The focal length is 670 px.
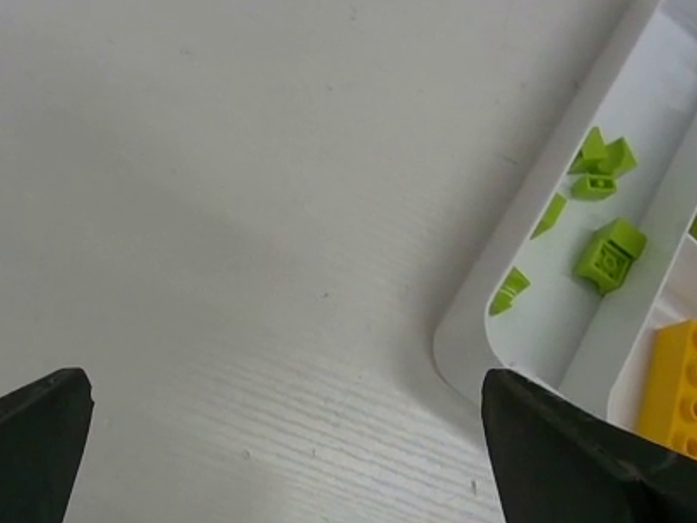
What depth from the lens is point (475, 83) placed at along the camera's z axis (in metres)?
0.323

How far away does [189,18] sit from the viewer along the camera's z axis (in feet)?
0.937

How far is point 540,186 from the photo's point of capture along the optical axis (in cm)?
28.0

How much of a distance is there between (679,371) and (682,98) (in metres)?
0.161

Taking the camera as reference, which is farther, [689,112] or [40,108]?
[689,112]

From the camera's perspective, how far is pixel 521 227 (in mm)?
264

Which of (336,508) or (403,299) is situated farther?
(403,299)

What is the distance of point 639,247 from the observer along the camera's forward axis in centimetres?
29.8

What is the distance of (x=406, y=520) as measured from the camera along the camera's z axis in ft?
0.791

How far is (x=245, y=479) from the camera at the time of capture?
0.228 metres

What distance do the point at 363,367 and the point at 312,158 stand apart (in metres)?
0.089

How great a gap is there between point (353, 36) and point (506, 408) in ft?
0.719

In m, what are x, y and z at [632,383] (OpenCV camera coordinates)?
(0.122, 0.052, 0.288)

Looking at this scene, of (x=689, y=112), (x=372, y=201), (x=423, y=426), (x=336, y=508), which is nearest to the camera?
(x=336, y=508)

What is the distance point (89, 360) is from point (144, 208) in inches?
2.40

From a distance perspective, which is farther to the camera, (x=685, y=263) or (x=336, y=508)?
(x=685, y=263)

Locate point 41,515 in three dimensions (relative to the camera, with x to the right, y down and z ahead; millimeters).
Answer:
(-58, 48, 120)

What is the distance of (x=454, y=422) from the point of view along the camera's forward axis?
26.1 cm

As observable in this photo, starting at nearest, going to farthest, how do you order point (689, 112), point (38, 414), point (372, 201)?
point (38, 414) → point (372, 201) → point (689, 112)

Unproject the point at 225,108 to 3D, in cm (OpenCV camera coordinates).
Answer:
(-5.0, -6.2, 27.6)

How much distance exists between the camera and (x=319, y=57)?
0.984 feet

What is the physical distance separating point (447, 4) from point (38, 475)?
29.1 centimetres

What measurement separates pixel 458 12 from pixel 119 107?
0.562 ft
